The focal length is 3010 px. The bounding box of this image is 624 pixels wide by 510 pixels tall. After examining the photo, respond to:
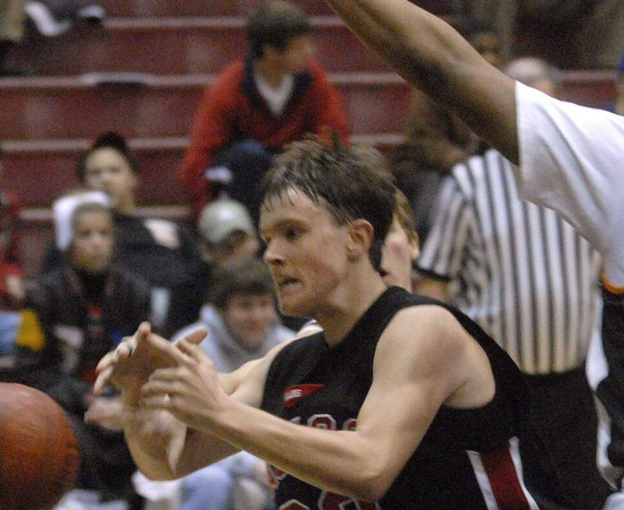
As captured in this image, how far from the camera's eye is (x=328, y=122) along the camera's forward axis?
13.6 metres

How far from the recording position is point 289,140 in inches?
527

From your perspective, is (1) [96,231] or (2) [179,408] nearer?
(2) [179,408]

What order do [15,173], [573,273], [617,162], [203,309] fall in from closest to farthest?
1. [617,162]
2. [573,273]
3. [203,309]
4. [15,173]

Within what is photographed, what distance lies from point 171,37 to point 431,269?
21.9 feet

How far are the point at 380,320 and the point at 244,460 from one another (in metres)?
5.71

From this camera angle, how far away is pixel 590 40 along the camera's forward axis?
16.5m

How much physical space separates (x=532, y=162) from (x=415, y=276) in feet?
26.5

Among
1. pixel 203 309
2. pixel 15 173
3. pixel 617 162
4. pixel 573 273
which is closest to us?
pixel 617 162

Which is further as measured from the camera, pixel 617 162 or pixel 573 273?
pixel 573 273

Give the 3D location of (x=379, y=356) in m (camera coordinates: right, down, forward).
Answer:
(0.12, 0.18, 5.36)

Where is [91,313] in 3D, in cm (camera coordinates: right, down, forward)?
(-87, 23, 1185)

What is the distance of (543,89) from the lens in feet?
36.3

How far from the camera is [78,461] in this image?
6.77m

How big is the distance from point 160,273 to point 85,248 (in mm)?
827

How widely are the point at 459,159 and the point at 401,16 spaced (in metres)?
6.69

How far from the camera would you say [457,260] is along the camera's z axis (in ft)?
33.5

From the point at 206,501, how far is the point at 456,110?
6.17 metres

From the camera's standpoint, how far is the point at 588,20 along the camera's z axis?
16.5m

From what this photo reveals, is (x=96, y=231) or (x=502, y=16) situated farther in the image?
(x=502, y=16)

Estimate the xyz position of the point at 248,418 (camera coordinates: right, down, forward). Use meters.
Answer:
(-0.11, 0.27, 5.01)

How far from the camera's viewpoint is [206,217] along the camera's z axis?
1267 cm

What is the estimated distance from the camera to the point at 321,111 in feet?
44.7
